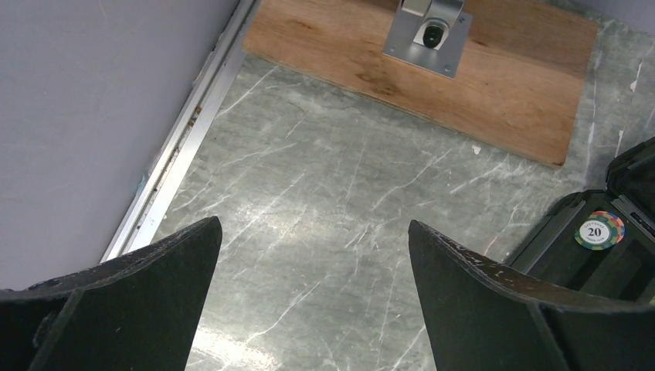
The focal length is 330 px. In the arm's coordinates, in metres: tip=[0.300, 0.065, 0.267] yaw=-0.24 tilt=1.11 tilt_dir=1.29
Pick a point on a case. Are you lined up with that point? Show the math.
Case: pixel (610, 272)
Going straight down, the gripper lands at: (303, 249)
Gap right in the picture ≈ 0.344 m
Gap up in the picture ≈ -0.024 m
Picture right, in the arm's axes = (cos(yaw), sin(yaw)) = (cos(-0.24), sin(-0.24)) = (0.971, -0.238)
Picture up, in the arm's axes = (-sin(yaw), cos(yaw)) = (0.238, 0.971)
Move = gap right · picture right + gap up · picture up = 0.344 · (0.971, -0.238) + (-0.024) · (0.238, 0.971) = (0.328, -0.105) m
Goal = tip + move = (0.300, 0.065) + (0.328, -0.105) = (0.628, -0.040) m
Distance to move = √(0.328² + (-0.105)²) = 0.344 m
Lined up (within 0.02 m)? 0.344 ≥ 0.02, so no
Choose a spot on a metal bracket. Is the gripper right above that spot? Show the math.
Metal bracket: pixel (430, 26)
Going straight down, the gripper lands at: (303, 249)
Gap right in the picture ≈ 0.142 m
Gap up in the picture ≈ 0.257 m
Picture right, in the arm's axes = (cos(yaw), sin(yaw)) = (cos(-0.24), sin(-0.24)) = (0.971, -0.238)
Picture up, in the arm's axes = (-sin(yaw), cos(yaw)) = (0.238, 0.971)
Move = gap right · picture right + gap up · picture up = 0.142 · (0.971, -0.238) + 0.257 · (0.238, 0.971) = (0.199, 0.216) m
Goal = tip + move = (0.300, 0.065) + (0.199, 0.216) = (0.499, 0.281) m
Distance to move = √(0.199² + 0.216²) = 0.294 m
Lined up (within 0.02 m)? 0.294 ≥ 0.02, so no
